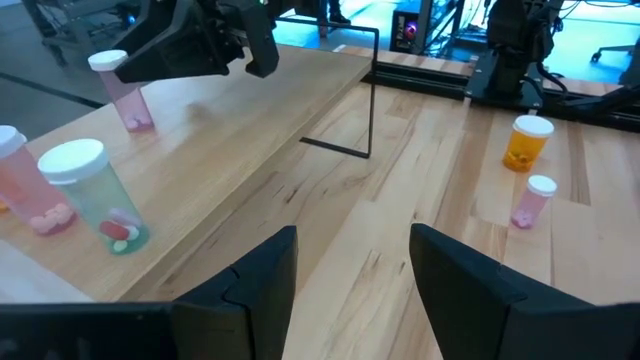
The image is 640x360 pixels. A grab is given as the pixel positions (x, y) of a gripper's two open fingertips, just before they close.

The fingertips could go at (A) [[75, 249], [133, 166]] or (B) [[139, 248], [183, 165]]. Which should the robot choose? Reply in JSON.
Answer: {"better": "A", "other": "misses"}

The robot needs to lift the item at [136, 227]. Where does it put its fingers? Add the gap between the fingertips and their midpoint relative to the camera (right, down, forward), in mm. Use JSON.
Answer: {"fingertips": [[49, 228], [149, 179]], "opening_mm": 50, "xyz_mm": [-115, 10, 168]}

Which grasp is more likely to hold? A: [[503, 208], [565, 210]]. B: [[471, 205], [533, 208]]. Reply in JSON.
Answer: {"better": "A", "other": "finger_hits_object"}

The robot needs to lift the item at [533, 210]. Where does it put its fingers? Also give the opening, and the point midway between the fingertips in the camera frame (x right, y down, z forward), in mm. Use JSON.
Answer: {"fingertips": [[509, 194], [554, 213]], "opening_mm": 48, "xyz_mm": [232, 23, 358]}

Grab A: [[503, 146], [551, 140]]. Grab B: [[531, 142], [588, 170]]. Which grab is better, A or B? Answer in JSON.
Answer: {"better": "A", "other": "finger_hits_object"}

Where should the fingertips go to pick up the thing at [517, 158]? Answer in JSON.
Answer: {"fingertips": [[500, 135], [552, 150]]}

